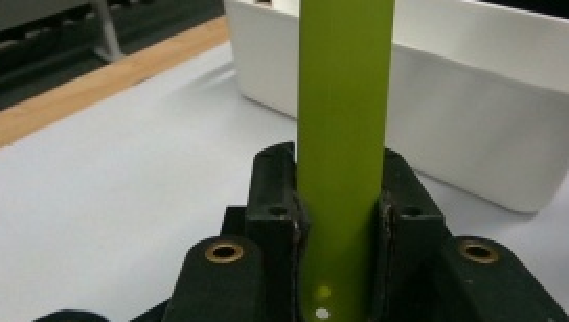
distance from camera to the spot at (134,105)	0.408 meters.
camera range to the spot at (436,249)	0.077 meters.
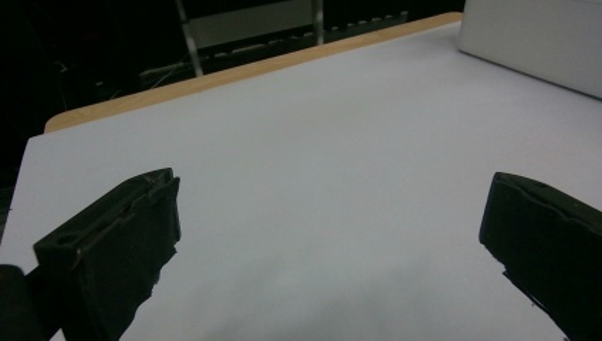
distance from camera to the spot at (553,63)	0.356 meters.
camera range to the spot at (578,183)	0.248 meters.
